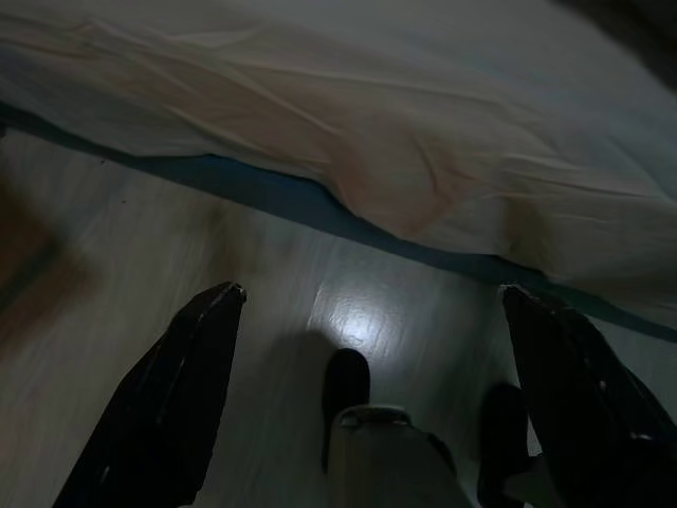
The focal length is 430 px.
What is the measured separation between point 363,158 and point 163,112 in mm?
176

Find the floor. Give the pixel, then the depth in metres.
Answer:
(160,275), 0.660 metres

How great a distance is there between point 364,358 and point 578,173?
0.45m

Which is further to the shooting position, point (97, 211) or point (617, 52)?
point (97, 211)

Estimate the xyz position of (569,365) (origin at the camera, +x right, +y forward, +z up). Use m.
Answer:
(0.042, 0.079, -0.021)

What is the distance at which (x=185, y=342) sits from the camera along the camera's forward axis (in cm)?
7.9

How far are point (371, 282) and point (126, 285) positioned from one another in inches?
14.80

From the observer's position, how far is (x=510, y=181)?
0.972 feet

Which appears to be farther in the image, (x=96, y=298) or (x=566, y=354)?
(x=96, y=298)

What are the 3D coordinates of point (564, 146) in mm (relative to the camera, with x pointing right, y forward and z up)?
(137, 264, 65)

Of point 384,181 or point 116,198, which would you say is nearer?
point 384,181

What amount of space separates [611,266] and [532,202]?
0.12 metres

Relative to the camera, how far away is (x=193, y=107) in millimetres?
341

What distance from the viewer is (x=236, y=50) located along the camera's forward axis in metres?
0.28

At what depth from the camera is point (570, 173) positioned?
274 mm

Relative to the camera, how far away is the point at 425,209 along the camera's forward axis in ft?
1.23

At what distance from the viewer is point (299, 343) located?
0.65 meters

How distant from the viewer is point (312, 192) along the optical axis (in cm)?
49.0
